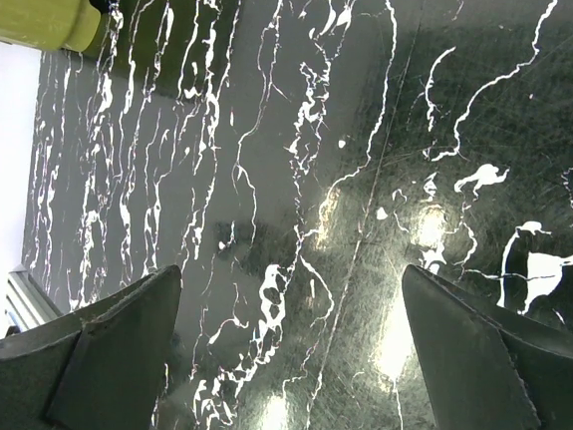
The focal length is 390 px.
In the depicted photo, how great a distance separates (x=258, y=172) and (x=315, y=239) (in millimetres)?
68

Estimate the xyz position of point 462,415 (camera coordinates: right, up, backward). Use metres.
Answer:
(0.045, -0.051, -0.095)

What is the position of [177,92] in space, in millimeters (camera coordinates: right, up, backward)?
(-94, 106, -342)

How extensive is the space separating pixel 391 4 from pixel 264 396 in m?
0.255

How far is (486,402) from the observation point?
0.083 metres

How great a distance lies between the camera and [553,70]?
159mm

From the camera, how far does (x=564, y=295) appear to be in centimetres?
15.4

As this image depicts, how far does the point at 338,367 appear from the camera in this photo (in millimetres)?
226

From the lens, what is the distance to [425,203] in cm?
19.4

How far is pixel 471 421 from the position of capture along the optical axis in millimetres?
90

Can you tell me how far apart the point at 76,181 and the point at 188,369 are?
11.74 inches

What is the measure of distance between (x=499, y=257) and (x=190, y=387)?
0.866ft

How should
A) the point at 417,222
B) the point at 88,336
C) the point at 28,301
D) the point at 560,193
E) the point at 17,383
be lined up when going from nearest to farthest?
the point at 17,383
the point at 88,336
the point at 560,193
the point at 417,222
the point at 28,301

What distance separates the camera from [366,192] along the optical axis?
21.7 cm

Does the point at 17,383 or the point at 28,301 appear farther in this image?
the point at 28,301

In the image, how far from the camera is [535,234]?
162 mm

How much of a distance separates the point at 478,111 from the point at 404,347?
0.401ft

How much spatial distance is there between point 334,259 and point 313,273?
0.018 meters

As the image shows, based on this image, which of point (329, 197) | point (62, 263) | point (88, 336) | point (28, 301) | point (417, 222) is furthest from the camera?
point (28, 301)

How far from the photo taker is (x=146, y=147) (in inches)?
14.78

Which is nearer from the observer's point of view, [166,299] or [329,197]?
[166,299]

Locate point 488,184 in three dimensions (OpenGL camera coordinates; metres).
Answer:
(0.092, 0.014, -0.175)

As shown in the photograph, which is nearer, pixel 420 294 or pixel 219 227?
pixel 420 294
